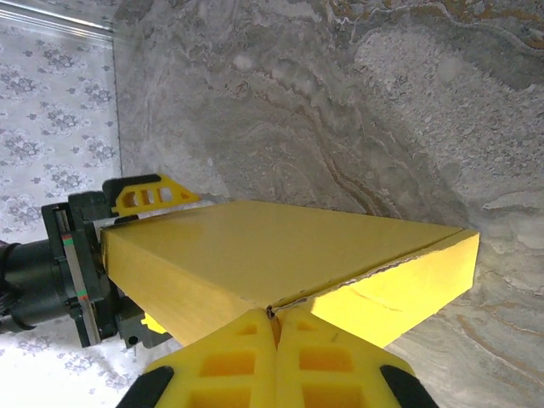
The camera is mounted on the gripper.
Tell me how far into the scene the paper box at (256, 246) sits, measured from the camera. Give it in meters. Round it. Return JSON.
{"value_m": 0.15}
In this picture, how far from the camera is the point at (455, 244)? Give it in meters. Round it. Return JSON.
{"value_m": 0.15}
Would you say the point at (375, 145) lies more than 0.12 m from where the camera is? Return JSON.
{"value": true}
